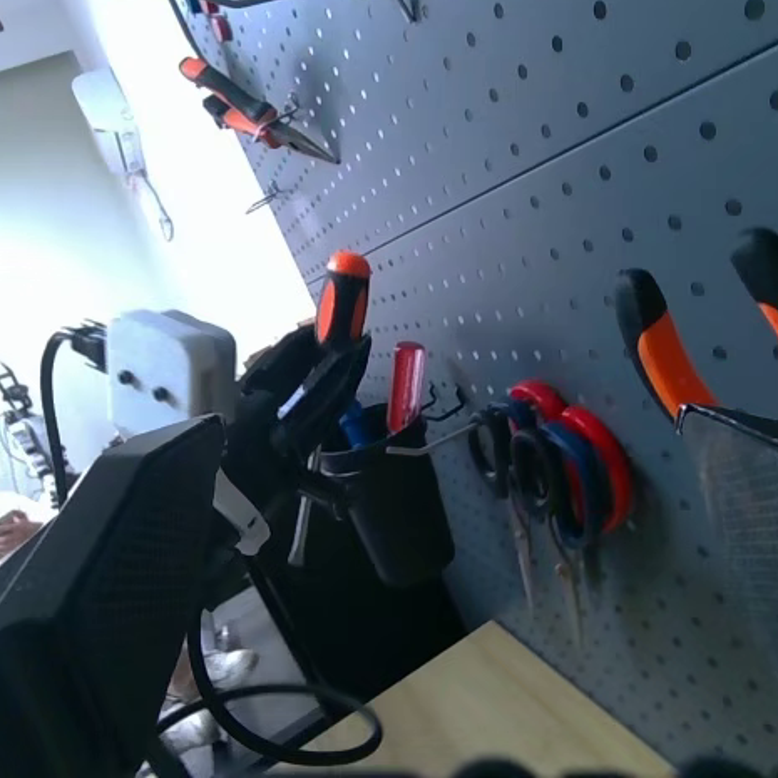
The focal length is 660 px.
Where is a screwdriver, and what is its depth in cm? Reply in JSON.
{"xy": [343, 300], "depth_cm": 32.7}
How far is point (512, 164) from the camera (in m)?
0.281
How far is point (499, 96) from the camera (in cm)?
26.8
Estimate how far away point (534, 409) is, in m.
0.342
